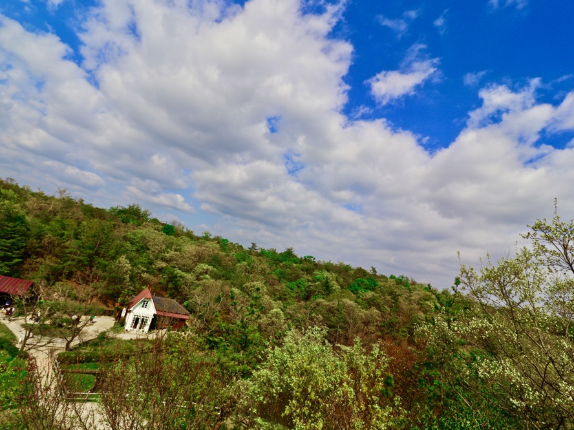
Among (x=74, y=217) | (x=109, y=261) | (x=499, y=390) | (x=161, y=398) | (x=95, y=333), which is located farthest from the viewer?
(x=74, y=217)

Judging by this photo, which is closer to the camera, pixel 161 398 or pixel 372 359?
pixel 161 398

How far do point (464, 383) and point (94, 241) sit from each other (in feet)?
179

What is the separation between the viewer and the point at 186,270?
180 feet

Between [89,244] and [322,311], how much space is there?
134ft

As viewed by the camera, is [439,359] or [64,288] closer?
[439,359]

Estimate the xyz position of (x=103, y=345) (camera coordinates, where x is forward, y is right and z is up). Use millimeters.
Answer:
(29542, -19370, -13903)

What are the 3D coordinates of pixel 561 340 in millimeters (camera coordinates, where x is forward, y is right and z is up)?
(9804, 10799, -4962)

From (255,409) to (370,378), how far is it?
650 centimetres

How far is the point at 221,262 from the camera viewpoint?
60187 mm

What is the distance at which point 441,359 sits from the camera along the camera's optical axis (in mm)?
18894

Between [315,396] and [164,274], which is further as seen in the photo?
[164,274]

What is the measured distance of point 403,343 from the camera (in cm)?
3018

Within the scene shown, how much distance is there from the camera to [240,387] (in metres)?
15.6

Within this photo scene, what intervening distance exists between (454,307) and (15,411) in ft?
125

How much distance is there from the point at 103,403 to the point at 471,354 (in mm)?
22972

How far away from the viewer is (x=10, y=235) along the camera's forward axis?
43.9 meters

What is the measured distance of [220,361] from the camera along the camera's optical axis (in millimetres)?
19243

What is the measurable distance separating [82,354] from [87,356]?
0.47 meters

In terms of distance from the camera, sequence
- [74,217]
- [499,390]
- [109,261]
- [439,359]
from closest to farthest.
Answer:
1. [499,390]
2. [439,359]
3. [109,261]
4. [74,217]

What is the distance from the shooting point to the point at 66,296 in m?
35.2

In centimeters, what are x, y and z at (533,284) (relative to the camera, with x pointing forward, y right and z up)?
(1034, 1017, -288)

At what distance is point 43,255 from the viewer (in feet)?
155
